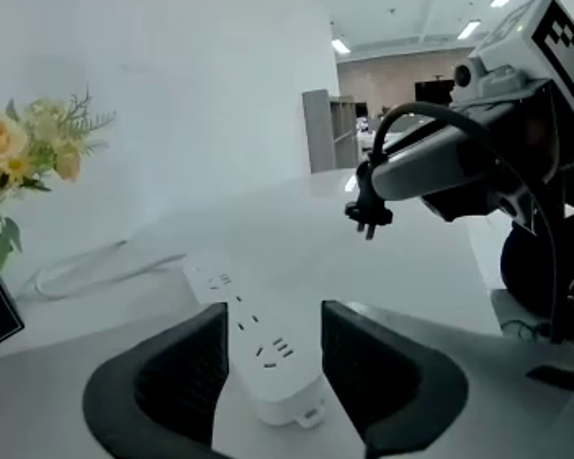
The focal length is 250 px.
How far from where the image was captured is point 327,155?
1.349m

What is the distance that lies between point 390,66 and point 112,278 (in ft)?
19.890

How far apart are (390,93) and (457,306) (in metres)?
5.850

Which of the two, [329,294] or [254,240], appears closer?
[329,294]

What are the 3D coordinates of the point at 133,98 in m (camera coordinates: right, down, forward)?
(-0.310, -0.254, 0.396)

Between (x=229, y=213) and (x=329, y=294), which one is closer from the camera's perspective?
(x=329, y=294)

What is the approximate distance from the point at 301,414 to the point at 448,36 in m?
6.823

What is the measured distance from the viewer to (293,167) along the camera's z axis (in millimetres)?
1157

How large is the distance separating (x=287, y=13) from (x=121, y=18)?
103.9 centimetres

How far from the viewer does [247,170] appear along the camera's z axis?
802mm

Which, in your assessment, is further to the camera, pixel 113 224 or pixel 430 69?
pixel 430 69

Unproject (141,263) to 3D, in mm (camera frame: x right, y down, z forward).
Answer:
(-228, 61, 358)

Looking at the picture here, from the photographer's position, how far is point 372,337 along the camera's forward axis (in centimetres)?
7.5

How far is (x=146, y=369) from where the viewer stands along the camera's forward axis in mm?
57

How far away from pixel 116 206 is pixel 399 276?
0.483 m

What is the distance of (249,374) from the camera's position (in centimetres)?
15.3

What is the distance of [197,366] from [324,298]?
204 mm

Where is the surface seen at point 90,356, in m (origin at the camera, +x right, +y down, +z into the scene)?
(-0.192, 0.137, 0.200)

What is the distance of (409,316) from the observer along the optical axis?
0.221 metres

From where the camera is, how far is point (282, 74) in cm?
98.3

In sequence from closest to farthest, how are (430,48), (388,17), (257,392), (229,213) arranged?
(257,392)
(229,213)
(388,17)
(430,48)

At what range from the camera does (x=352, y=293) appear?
0.268 metres

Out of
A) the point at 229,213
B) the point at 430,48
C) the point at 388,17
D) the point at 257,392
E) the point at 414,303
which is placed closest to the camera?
the point at 257,392
